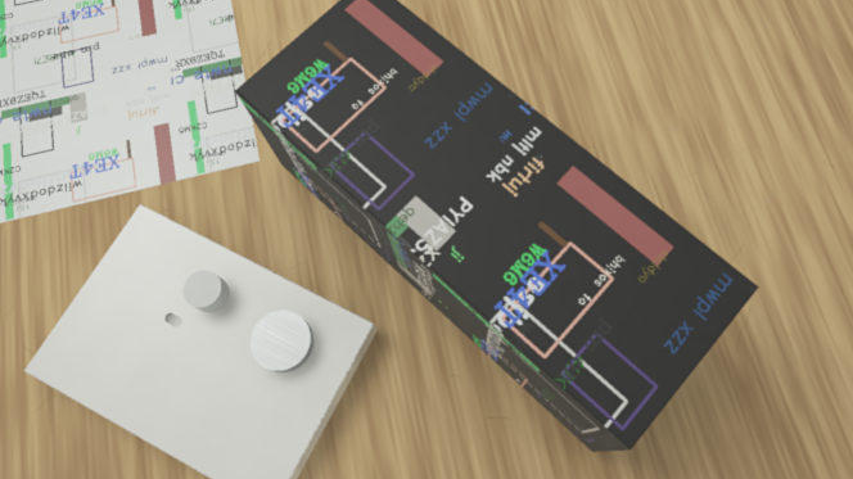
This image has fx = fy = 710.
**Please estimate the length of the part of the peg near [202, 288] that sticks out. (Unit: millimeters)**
13mm

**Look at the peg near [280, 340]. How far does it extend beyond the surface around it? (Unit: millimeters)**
8mm

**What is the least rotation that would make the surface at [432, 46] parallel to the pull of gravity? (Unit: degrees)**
90 degrees

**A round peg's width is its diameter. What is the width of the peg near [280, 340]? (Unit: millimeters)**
30mm

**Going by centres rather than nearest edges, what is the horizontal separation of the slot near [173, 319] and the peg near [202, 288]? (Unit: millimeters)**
22mm

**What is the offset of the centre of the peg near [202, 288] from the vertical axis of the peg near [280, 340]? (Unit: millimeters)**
47mm

